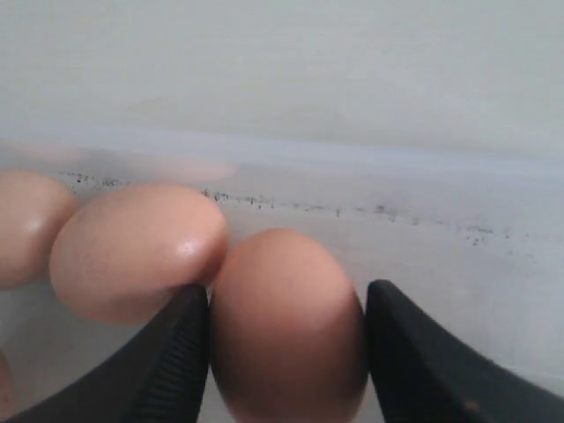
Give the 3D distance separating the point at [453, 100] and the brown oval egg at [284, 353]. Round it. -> 4 inches
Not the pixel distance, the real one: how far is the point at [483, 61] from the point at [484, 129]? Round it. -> 1 inch
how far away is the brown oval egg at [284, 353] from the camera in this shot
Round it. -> 4 inches
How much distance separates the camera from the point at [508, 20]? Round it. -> 6 inches
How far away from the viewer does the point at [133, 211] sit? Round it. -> 5 inches
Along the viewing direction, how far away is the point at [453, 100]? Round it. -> 6 inches
